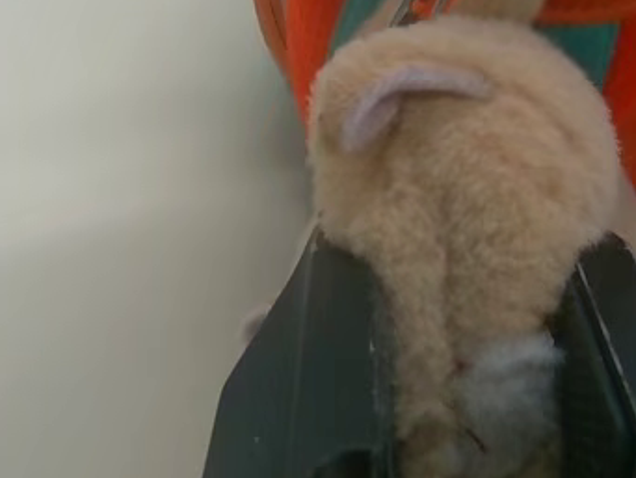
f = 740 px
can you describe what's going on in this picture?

a fuzzy tan stuffed toy sits between the dark jaws of a gripper. there's something bright orange and teal behind it at the top, and a plain pale surface fills the left side.

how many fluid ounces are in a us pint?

16 fluid ounces

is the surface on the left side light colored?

yes, it's pale.

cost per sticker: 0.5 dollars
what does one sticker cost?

one sticker costs 0.5 dollars.

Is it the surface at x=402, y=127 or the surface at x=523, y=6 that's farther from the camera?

the surface at x=523, y=6

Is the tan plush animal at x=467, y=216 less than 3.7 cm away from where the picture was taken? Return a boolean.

false

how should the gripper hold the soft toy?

squeeze it gently around a thick part of the body so it stays put without straining the fabric.

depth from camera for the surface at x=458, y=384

6.9 cm

